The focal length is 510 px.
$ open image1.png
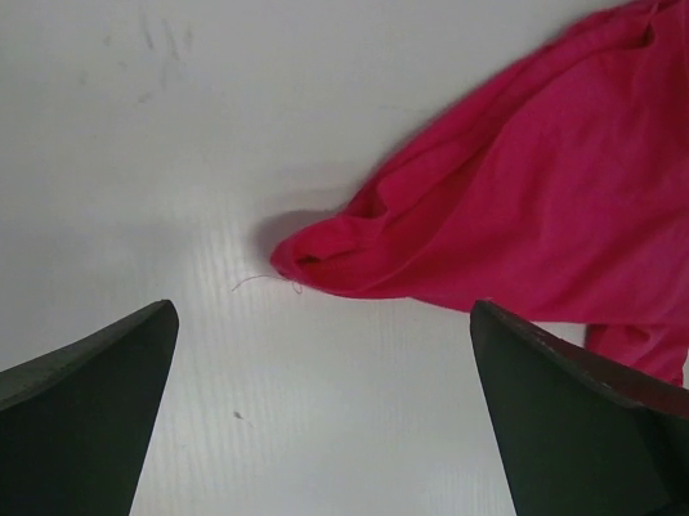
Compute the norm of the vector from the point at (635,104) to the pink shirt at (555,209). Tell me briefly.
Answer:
13.3 cm
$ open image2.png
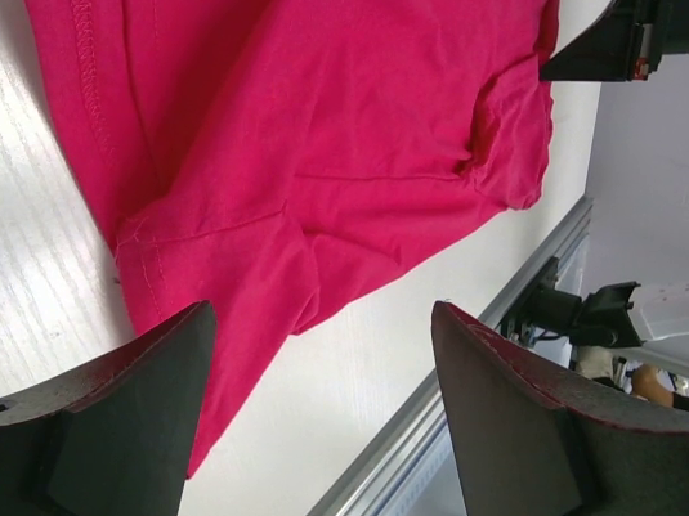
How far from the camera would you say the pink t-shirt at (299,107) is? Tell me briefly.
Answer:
The pink t-shirt at (299,107) sits about 25.0 cm away.
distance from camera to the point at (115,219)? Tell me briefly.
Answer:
Roughly 21.1 cm from the viewpoint.
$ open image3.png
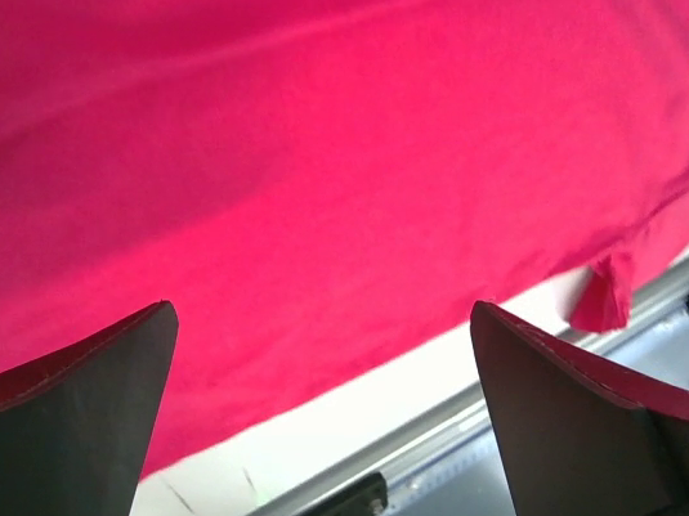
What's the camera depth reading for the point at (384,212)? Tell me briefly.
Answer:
I'd say 24.1 cm.
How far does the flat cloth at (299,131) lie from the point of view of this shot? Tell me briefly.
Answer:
Estimated at 19.2 cm.
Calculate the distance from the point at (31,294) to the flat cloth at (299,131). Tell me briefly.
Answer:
About 11.3 cm, straight-line.
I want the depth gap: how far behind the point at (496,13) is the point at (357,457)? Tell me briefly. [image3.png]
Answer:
Around 18.8 cm deeper.
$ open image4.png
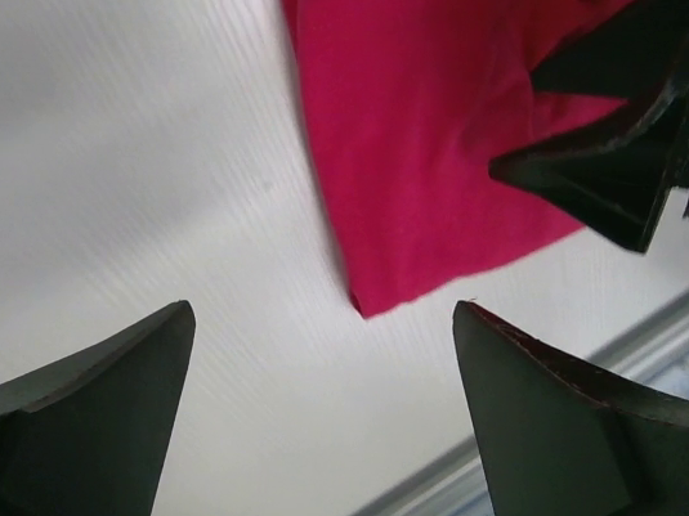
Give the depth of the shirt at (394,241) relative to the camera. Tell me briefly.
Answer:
It's roughly 28.0 cm from the lens.
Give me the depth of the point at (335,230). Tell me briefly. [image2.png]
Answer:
Roughly 33.6 cm from the viewpoint.
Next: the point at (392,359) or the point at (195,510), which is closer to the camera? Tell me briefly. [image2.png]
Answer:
Closer: the point at (195,510)
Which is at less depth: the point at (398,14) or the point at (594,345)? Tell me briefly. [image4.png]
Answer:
The point at (398,14), I think.
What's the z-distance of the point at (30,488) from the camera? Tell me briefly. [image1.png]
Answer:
Looks like 7.7 cm.
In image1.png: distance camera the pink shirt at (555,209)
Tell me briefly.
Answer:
The depth is 39.8 cm.
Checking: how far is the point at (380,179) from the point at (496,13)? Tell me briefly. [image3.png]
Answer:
I get 8.2 cm.
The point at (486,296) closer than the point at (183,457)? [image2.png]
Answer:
no
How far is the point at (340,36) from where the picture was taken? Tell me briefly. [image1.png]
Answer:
Its depth is about 29.5 cm.
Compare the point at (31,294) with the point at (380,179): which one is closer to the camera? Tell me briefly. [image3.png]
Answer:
That would be the point at (31,294).
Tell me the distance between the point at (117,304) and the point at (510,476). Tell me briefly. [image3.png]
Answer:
Looks like 15.2 cm.
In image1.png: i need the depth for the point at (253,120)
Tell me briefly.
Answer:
Approximately 27.2 cm.
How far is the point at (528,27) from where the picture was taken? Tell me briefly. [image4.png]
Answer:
That's 25.5 cm.
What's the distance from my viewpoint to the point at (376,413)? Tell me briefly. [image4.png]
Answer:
About 36.5 cm from the camera.
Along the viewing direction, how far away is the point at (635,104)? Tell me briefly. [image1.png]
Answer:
The camera is 43.8 cm from the point at (635,104).
